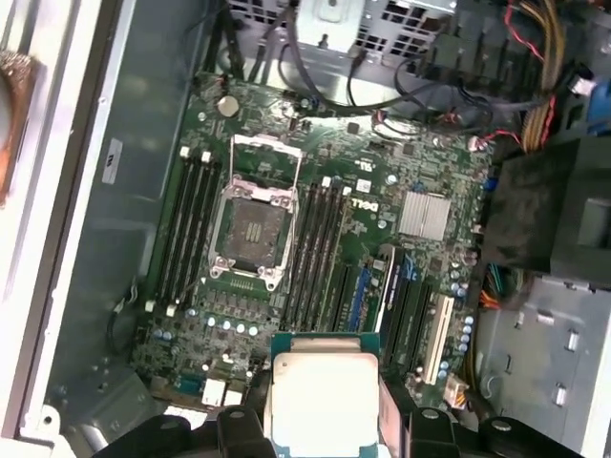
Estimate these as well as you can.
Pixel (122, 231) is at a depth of 30.0 centimeters.
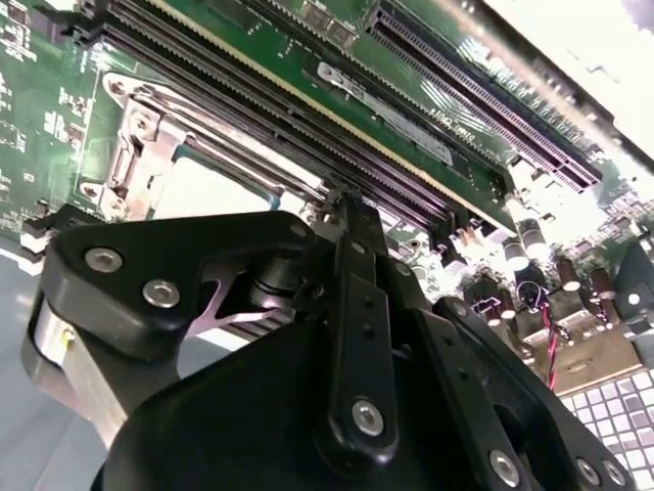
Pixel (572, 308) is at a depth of 16.9 centimeters.
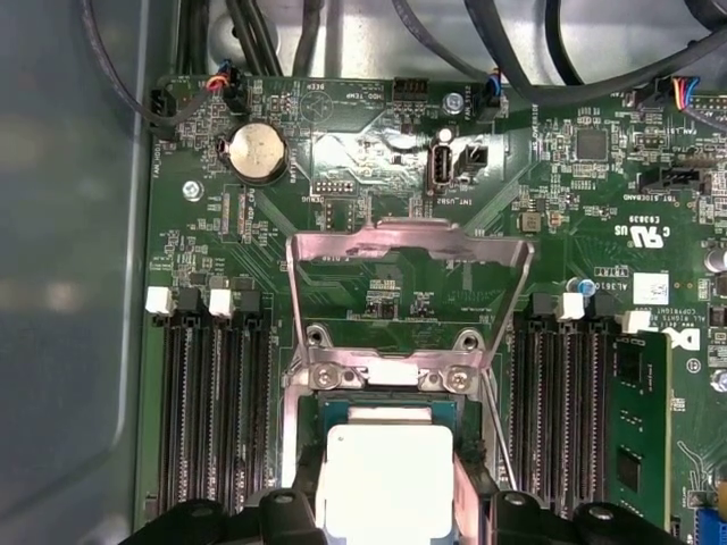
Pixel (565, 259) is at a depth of 16.4 centimeters.
